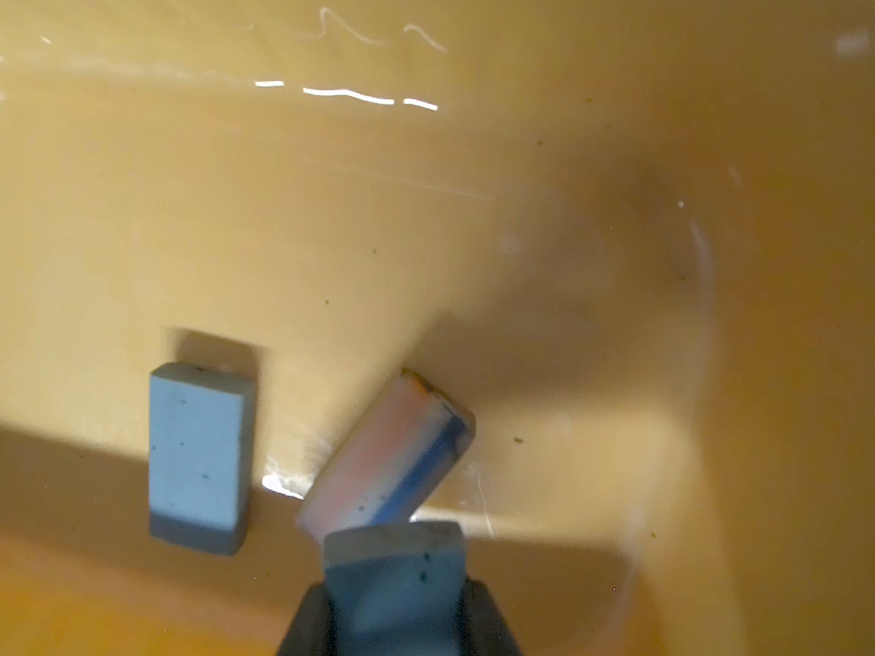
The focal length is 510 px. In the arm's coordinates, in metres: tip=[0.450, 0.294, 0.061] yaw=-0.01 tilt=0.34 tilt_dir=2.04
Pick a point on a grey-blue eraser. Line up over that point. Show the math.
Grey-blue eraser: at (394, 628)
Going straight down, the gripper lands at: (385, 601)
Gap right in the image ≈ 0.004 m
Gap up in the image ≈ 0.004 m
Image right, in the arm's axes = (cos(yaw), sin(yaw)) = (cos(-0.01), sin(-0.01)) = (1.000, -0.010)
Image up, in the arm's axes = (-sin(yaw), cos(yaw)) = (0.010, 1.000)
Move = gap right × image right + gap up × image up = 0.004 × (1.000, -0.010) + 0.004 × (0.010, 1.000) = (0.004, 0.004) m
New position = tip + move = (0.450, 0.294) + (0.004, 0.004) = (0.454, 0.298) m
Length of the move = √(0.004² + 0.004²) = 0.006 m
Lined up already (within 0.02 m)? 0.006 < 0.02, so yes
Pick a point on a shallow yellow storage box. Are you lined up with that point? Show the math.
Shallow yellow storage box: at (119, 193)
Going straight down, the gripper lands at: (385, 601)
Gap right in the image ≈ -0.074 m
Gap up in the image ≈ 0.070 m
Image right, in the arm's axes = (cos(yaw), sin(yaw)) = (cos(-0.01), sin(-0.01)) = (1.000, -0.010)
Image up, in the arm's axes = (-sin(yaw), cos(yaw)) = (0.010, 1.000)
Move = gap right × image right + gap up × image up = -0.074 × (1.000, -0.010) + 0.070 × (0.010, 1.000) = (-0.073, 0.071) m
New position = tip + move = (0.450, 0.294) + (-0.073, 0.071) = (0.377, 0.365) m
Length of the move = √((-0.073)² + 0.071²) = 0.102 m
Lined up (within 0.02 m)? 0.102 ≥ 0.02, so no
